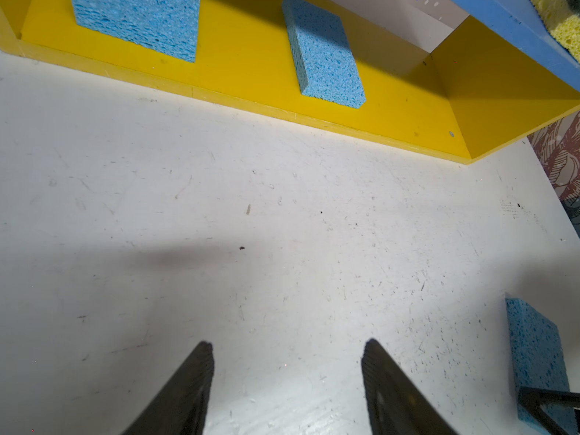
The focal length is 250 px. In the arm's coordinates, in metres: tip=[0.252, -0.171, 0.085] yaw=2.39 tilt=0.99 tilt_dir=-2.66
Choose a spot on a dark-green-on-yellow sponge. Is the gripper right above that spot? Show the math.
Dark-green-on-yellow sponge: pixel (576, 23)
Spot straight below the gripper: (233, 343)
Gap right in the picture ≈ 0.219 m
Gap up in the picture ≈ 0.220 m
Picture right, in the arm's axes = (cos(yaw), sin(yaw)) = (cos(2.39), sin(2.39)) = (-0.731, 0.683)
Picture up, in the arm's axes = (-sin(yaw), cos(yaw)) = (-0.683, -0.731)
Move = gap right * picture right + gap up * picture up = 0.219 * (-0.731, 0.683) + 0.220 * (-0.683, -0.731) = (-0.310, -0.011) m
Goal = tip + move = (0.252, -0.171) + (-0.310, -0.011) = (-0.058, -0.182) m
Distance to move = sqrt((-0.310)^2 + (-0.011)^2) = 0.310 m
Lined up (within 0.02 m)? 0.310 >= 0.02, so no
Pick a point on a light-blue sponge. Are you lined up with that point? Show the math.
Light-blue sponge: pixel (326, 66)
Spot straight below the gripper: (233, 343)
Gap right in the picture ≈ 0.065 m
Gap up in the picture ≈ 0.239 m
Picture right, in the arm's axes = (cos(yaw), sin(yaw)) = (cos(2.39), sin(2.39)) = (-0.731, 0.683)
Picture up, in the arm's axes = (-sin(yaw), cos(yaw)) = (-0.683, -0.731)
Move = gap right * picture right + gap up * picture up = 0.065 * (-0.731, 0.683) + 0.239 * (-0.683, -0.731) = (-0.211, -0.130) m
Goal = tip + move = (0.252, -0.171) + (-0.211, -0.130) = (0.041, -0.301) m
Distance to move = sqrt((-0.211)^2 + (-0.130)^2) = 0.248 m
Lined up (within 0.02 m)? 0.248 >= 0.02, so no
